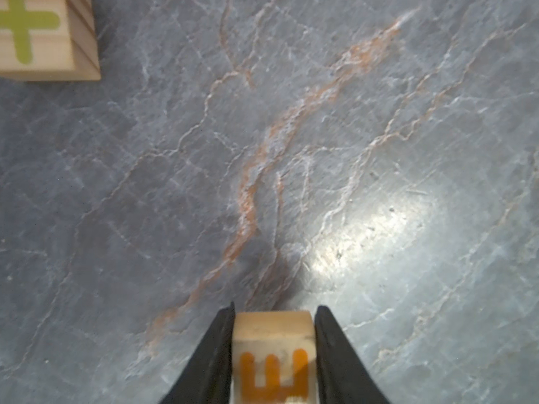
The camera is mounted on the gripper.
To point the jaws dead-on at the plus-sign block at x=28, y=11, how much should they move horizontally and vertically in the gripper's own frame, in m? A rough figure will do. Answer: left 0.08 m / up 0.10 m
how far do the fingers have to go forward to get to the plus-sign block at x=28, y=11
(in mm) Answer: 29 mm
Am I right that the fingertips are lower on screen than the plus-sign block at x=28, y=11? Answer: yes
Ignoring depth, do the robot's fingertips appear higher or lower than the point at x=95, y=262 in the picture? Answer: lower
